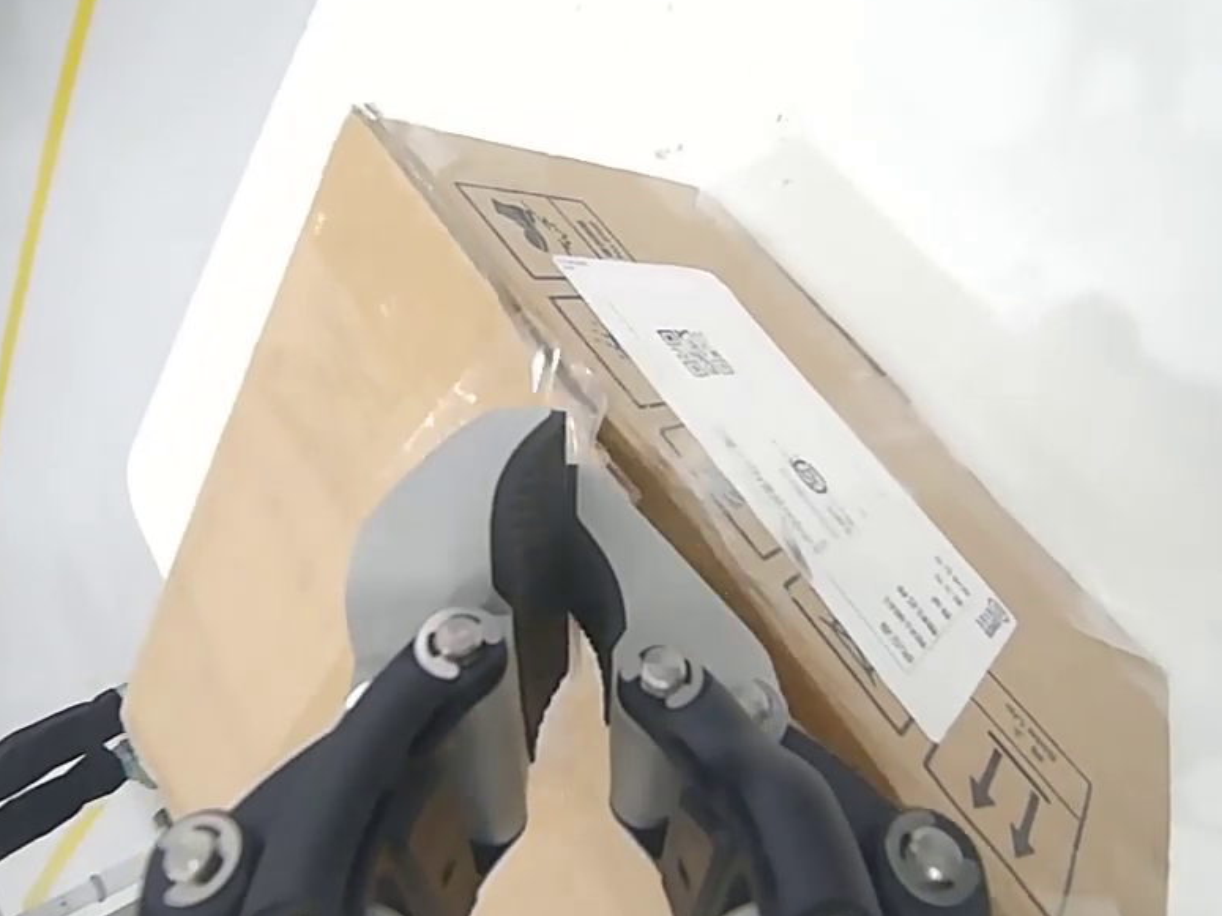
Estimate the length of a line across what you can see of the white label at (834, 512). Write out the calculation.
Real size ≈ 13.0 cm
Edges: (625, 262), (978, 684)
Size in pixels = sqrt((978 - 625)^2 + (684 - 262)^2) = 550 px
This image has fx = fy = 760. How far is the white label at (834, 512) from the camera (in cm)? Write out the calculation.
Distance from the camera = focal length * real size / size in pixels = 760 * 13.0 / 550 = 18.0 cm
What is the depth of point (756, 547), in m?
0.146
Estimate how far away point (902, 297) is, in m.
0.265
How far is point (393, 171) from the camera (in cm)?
16.4
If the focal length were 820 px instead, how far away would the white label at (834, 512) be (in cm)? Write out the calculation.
Distance from the camera = focal length * real size / size in pixels = 820 * 13.0 / 550 = 19.4 cm
